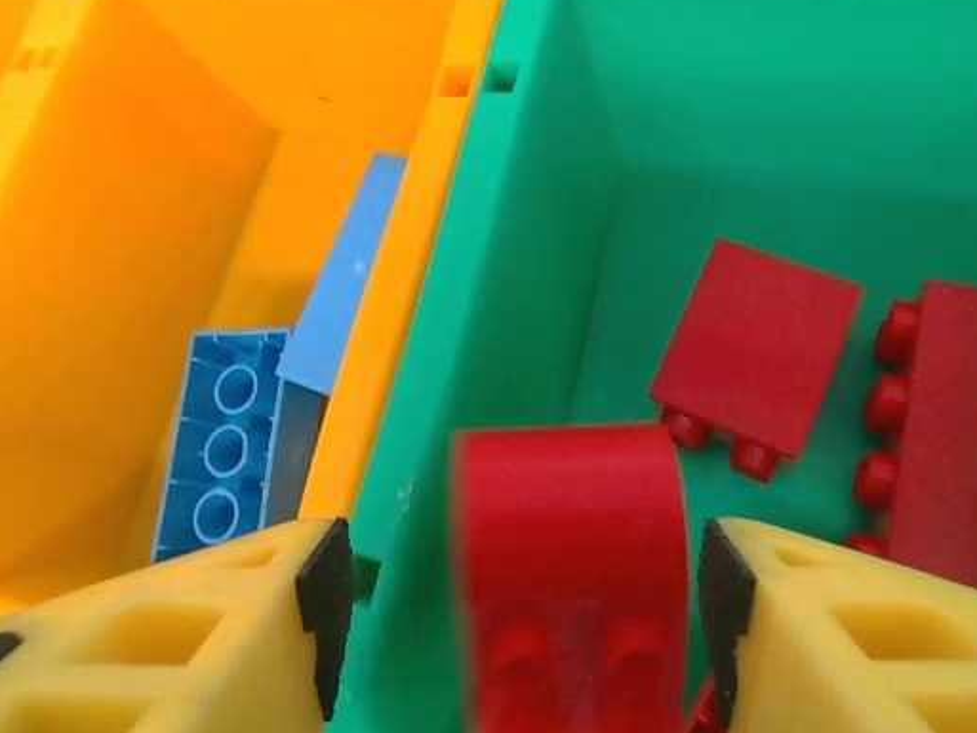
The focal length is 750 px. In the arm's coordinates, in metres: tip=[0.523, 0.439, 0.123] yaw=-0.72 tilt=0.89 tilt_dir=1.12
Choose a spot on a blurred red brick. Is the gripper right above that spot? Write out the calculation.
Blurred red brick: pixel (574, 556)
Where the gripper would land: (526, 553)
Error right in the picture ≈ 0.007 m
Error up in the picture ≈ 0.000 m
Picture right, in the arm's axes = (cos(yaw), sin(yaw)) = (cos(-0.72), sin(-0.72)) = (0.752, -0.659)
Picture up, in the arm's axes = (-sin(yaw), cos(yaw)) = (0.659, 0.752)
Move = error right · picture right + error up · picture up = 0.007 · (0.752, -0.659) + 0.000 · (0.659, 0.752) = (0.005, -0.005) m
Goal = tip + move = (0.523, 0.439) + (0.005, -0.005) = (0.528, 0.434) m
Length of the move = √(0.005² + (-0.005)²) = 0.007 m
Lined up (within 0.02 m)? 0.007 < 0.02, so yes
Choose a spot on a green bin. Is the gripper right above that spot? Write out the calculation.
Green bin: pixel (764, 71)
Where the gripper would land: (526, 553)
Error right in the picture ≈ 0.038 m
Error up in the picture ≈ 0.095 m
Picture right, in the arm's axes = (cos(yaw), sin(yaw)) = (cos(-0.72), sin(-0.72)) = (0.752, -0.659)
Picture up, in the arm's axes = (-sin(yaw), cos(yaw)) = (0.659, 0.752)
Move = error right · picture right + error up · picture up = 0.038 · (0.752, -0.659) + 0.095 · (0.659, 0.752) = (0.091, 0.046) m
Goal = tip + move = (0.523, 0.439) + (0.091, 0.046) = (0.614, 0.485) m
Length of the move = √(0.091² + 0.046²) = 0.102 m
Lined up (within 0.02 m)? 0.102 ≥ 0.02, so no
